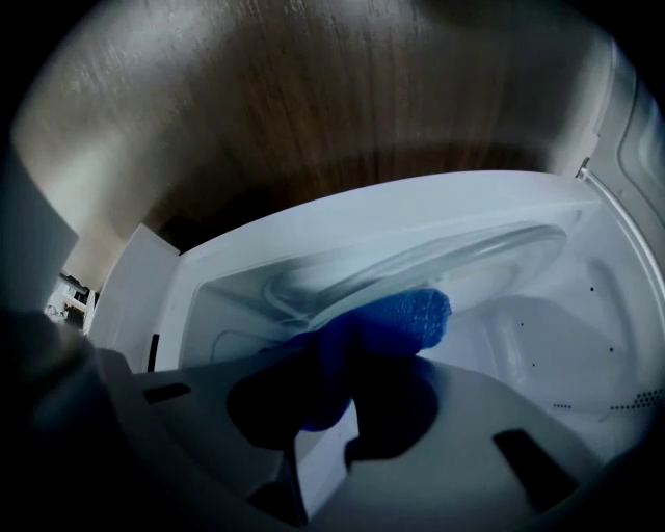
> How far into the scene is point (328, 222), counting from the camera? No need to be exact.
62 mm
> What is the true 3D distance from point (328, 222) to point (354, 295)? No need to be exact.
51 mm
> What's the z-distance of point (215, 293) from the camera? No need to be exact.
88 mm
